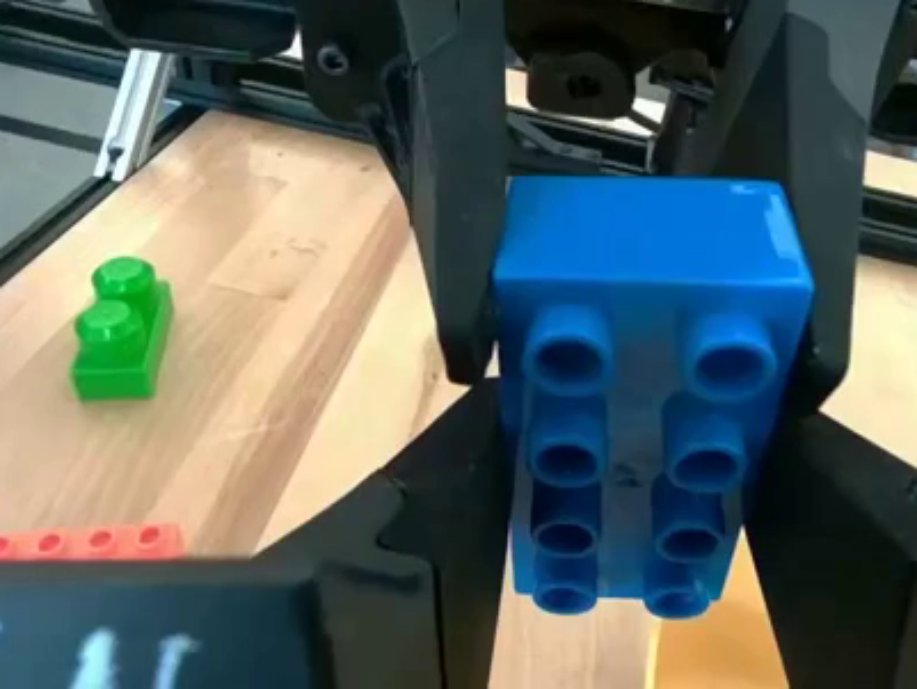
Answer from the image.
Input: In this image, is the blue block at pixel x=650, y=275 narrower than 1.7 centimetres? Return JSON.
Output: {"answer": false}
